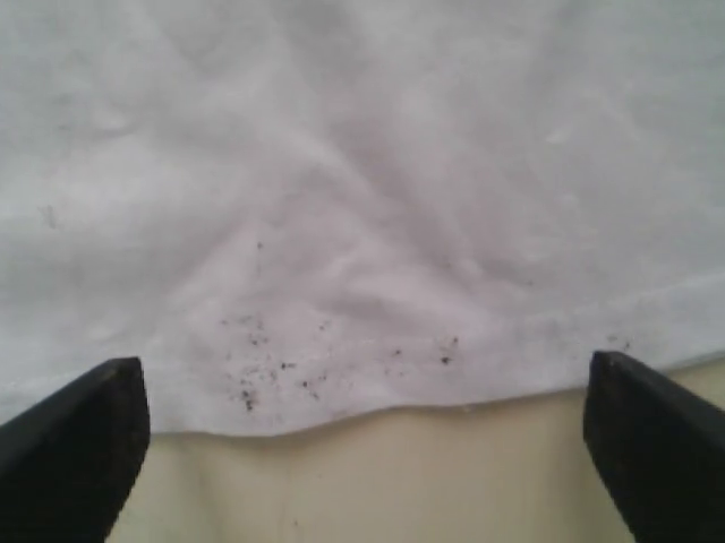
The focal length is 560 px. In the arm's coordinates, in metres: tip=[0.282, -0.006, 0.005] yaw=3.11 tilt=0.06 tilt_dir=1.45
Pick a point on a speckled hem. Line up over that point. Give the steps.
Speckled hem: pixel (341, 396)
Going straight down, the gripper lands at: (367, 351)
Error right in the picture ~ -0.006 m
Error up in the picture ~ -0.011 m
Picture right, in the arm's axes = (cos(yaw), sin(yaw)) = (cos(3.11), sin(3.11)) = (-1.000, 0.032)
Picture up, in the arm's axes = (-sin(yaw), cos(yaw)) = (-0.032, -1.000)
Move = error right * picture right + error up * picture up = -0.006 * (-1.000, 0.032) + (-0.011) * (-0.032, -1.000) = (0.006, 0.011) m
New position = tip + move = (0.282, -0.006) + (0.006, 0.011) = (0.288, 0.005) m
Length of the move = sqrt(0.006**2 + 0.011**2) = 0.013 m
Lined up already (within 0.02 m)? 0.013 < 0.02, so yes
